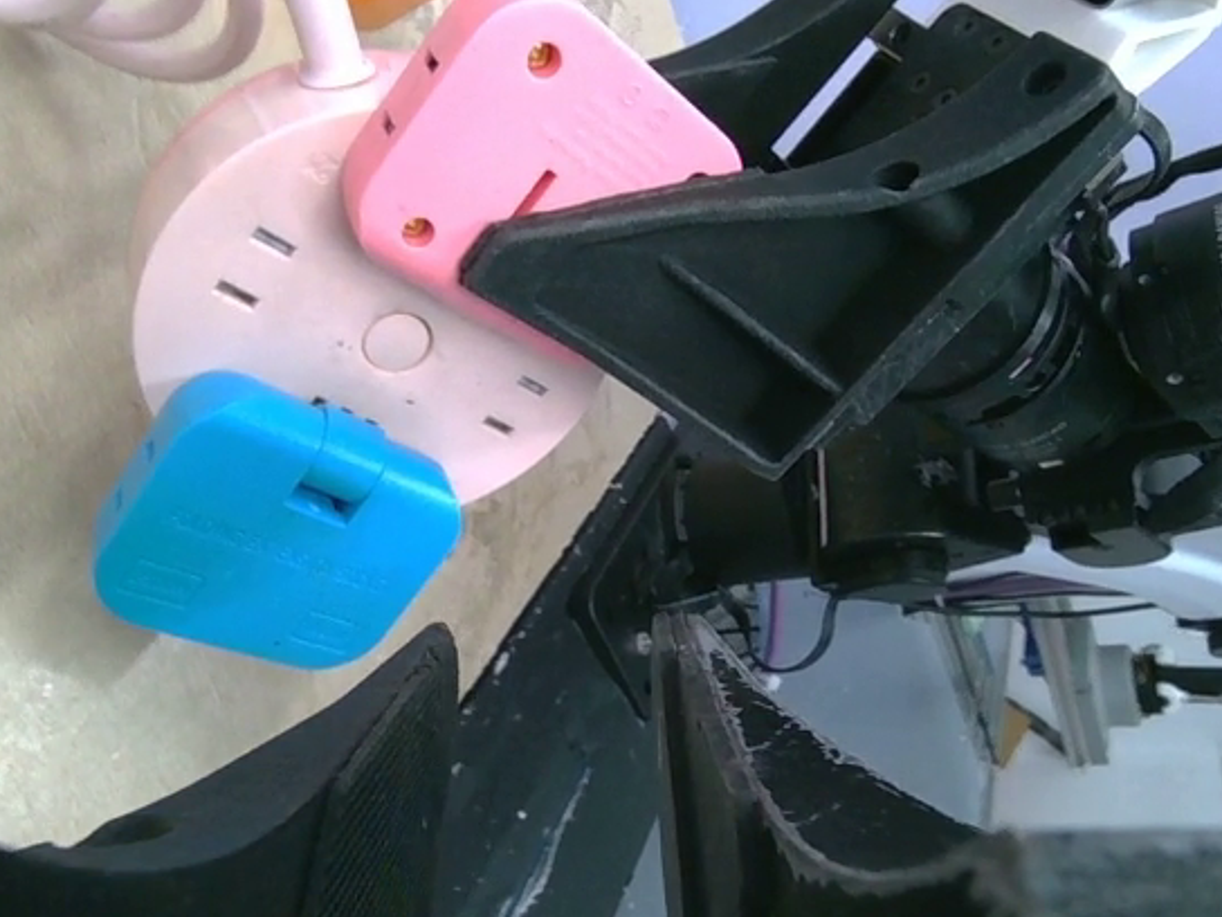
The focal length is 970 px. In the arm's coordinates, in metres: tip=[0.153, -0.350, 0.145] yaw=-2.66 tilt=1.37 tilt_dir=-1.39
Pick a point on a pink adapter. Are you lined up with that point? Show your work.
Pink adapter: pixel (270, 304)
Spot straight below the gripper: (88, 697)
Gap right in the picture ~ -0.023 m, after correcting for the viewing angle (in raw pixels, the point is right of the landing spot)
Gap up in the picture ~ 0.064 m
Picture right, in the arm's axes = (cos(yaw), sin(yaw)) = (cos(-2.66), sin(-2.66)) = (-0.886, -0.463)
Picture up, in the arm's axes = (-sin(yaw), cos(yaw)) = (0.463, -0.886)
Move = gap right * picture right + gap up * picture up = -0.023 * (-0.886, -0.463) + 0.064 * (0.463, -0.886) = (0.050, -0.046) m
New position = tip + move = (0.153, -0.350) + (0.050, -0.046) = (0.203, -0.396) m
Distance to move = sqrt(0.050**2 + (-0.046)**2) = 0.068 m
Lined up (within 0.02 m)? 0.068 >= 0.02, so no
